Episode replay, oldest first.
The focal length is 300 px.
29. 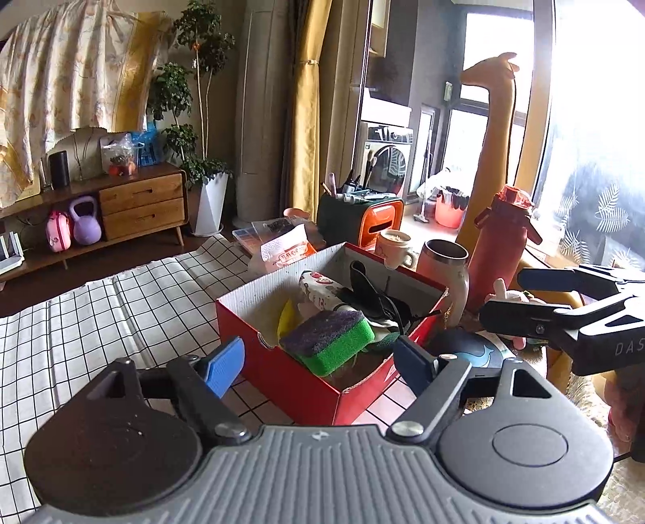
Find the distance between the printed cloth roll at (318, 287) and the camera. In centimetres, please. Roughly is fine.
From the viewpoint of this photo, the printed cloth roll at (318, 287) is 39 cm away.
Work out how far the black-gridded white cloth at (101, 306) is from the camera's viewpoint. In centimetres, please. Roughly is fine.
From the viewpoint of this photo, the black-gridded white cloth at (101, 306) is 45 cm away.
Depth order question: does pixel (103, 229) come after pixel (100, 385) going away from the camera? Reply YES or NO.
YES
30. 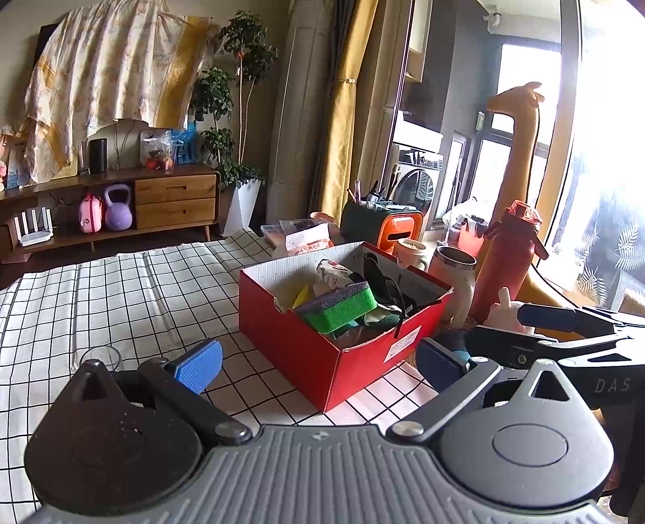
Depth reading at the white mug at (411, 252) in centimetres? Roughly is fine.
The scene depth at the white mug at (411, 252) is 65 cm.
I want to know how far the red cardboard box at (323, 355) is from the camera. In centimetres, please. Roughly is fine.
From the lens, the red cardboard box at (323, 355) is about 31 cm away.
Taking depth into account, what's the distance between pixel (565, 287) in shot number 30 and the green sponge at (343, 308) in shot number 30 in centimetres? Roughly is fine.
Pixel (565, 287) in shot number 30 and the green sponge at (343, 308) in shot number 30 are 235 cm apart.
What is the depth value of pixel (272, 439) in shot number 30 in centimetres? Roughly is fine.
The photo places pixel (272, 439) in shot number 30 at a depth of 6 cm.
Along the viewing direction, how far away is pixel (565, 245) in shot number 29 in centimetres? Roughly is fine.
Along the camera's viewing axis, pixel (565, 245) in shot number 29 is 184 cm out.
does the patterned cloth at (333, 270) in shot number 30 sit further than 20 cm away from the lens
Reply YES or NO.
YES
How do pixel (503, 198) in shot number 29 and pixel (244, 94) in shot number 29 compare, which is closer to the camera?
Comparing how far pixel (503, 198) in shot number 29 and pixel (244, 94) in shot number 29 are from the camera, the nearer is pixel (503, 198) in shot number 29.
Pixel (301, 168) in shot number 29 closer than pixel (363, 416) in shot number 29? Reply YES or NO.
NO
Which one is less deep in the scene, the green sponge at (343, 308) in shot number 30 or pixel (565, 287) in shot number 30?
Looking at the green sponge at (343, 308) in shot number 30 and pixel (565, 287) in shot number 30, what sits nearer the lens is the green sponge at (343, 308) in shot number 30.
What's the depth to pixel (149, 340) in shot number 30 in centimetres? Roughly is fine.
The distance from the camera to pixel (149, 340) in shot number 30 comes out to 38 cm.
